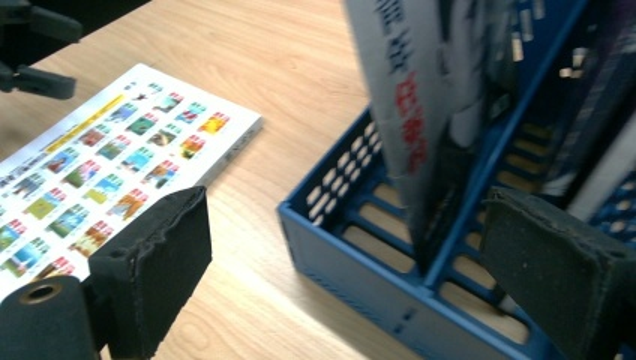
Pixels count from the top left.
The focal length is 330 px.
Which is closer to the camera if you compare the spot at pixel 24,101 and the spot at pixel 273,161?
the spot at pixel 273,161

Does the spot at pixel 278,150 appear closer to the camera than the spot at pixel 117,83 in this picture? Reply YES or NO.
YES

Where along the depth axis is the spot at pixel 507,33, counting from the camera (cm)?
26.2 cm

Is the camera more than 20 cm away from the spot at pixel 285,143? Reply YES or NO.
YES

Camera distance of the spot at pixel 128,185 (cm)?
28.5 cm

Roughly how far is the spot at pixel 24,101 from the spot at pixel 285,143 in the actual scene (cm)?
33.1 cm

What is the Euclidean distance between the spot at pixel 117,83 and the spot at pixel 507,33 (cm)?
39.8 cm

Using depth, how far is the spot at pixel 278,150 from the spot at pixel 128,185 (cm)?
13.7 cm

